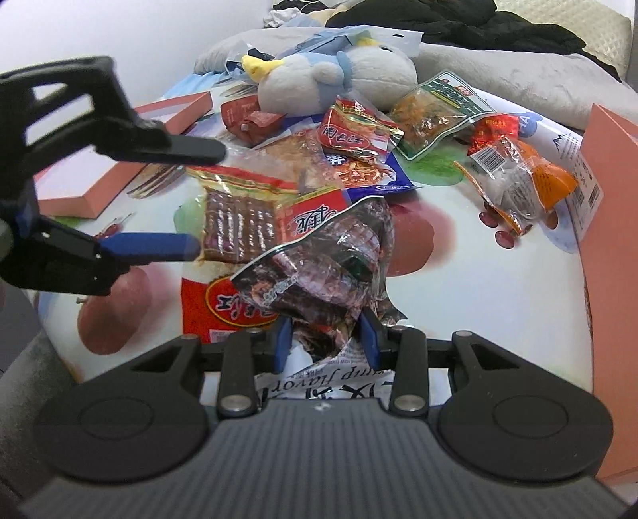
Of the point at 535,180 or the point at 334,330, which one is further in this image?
the point at 535,180

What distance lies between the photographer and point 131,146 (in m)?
0.10

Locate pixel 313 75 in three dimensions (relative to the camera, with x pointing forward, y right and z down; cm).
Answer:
(30.5, -1.4, -20.3)

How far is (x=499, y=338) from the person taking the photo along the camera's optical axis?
0.16 m

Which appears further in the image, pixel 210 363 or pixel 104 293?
pixel 104 293

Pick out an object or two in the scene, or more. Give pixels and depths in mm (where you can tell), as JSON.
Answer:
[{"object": "grey plush toy", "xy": [339, 76], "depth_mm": 313}, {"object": "dark crinkled foil packet", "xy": [319, 272], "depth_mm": 132}, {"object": "pink box", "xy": [99, 175]}, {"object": "white printed packet", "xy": [319, 383], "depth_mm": 114}, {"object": "fruit-print tablecloth", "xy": [478, 279], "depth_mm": 191}]

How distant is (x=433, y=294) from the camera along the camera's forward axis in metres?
0.19

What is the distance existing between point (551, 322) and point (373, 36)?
40.1 cm

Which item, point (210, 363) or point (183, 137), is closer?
point (210, 363)

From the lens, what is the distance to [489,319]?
0.554 ft

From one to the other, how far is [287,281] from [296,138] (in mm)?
222

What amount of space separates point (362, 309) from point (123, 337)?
17.4cm

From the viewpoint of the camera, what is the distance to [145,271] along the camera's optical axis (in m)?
0.21

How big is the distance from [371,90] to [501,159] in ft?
0.61

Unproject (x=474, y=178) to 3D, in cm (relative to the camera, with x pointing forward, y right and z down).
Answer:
(24.6, 14.0, -6.5)

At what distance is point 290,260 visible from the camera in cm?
13.2

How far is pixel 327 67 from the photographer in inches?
11.92

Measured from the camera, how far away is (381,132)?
0.994 feet
